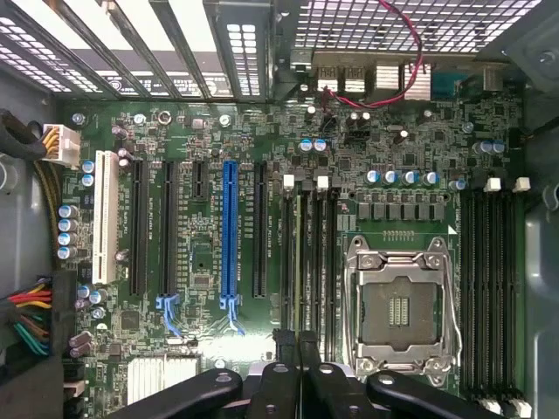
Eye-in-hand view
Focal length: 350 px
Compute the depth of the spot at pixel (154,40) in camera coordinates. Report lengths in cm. 16.1 centimetres
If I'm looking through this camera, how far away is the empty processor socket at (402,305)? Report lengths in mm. 234 millimetres
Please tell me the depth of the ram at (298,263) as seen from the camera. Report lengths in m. 0.218 metres
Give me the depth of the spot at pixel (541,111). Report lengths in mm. 225 millimetres
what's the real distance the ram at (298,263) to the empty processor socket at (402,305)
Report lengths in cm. 8.0 centimetres
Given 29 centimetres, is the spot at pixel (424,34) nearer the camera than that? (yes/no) yes
